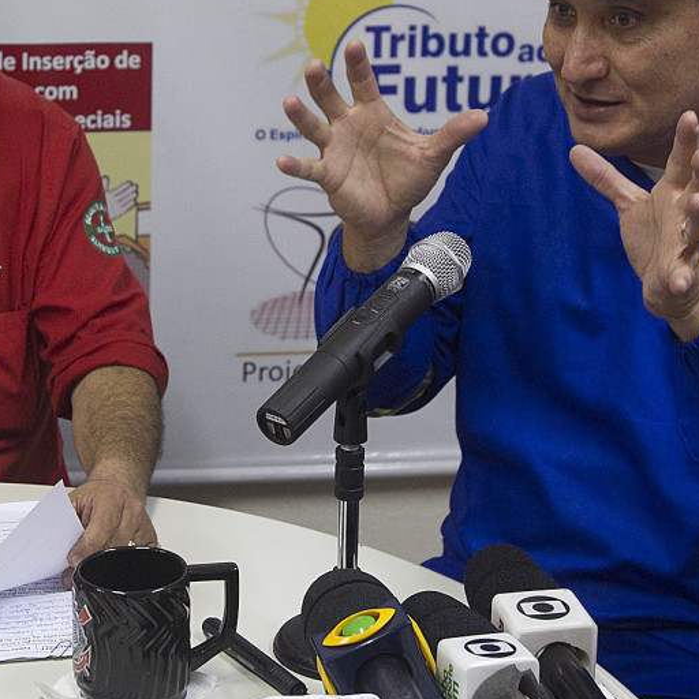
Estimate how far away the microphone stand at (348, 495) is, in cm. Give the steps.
Endpoints: (364, 394), (292, 670)
Real span ~ 26.3 cm
Span in pixels = sqrt((364 - 292)**2 + (670 - 394)**2) = 285 px
Focal length ~ 1370 px
Depth = focal length * real span / span in pixels = 1370 * 26.3 / 285 = 126.4 cm
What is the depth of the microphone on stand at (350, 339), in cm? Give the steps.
Endpoints: (462, 237), (267, 437)
Real span ~ 24.8 cm
Span in pixels = sqrt((462 - 267)**2 + (437 - 237)**2) = 279 px
Depth = focal length * real span / span in pixels = 1370 * 24.8 / 279 = 121.8 cm
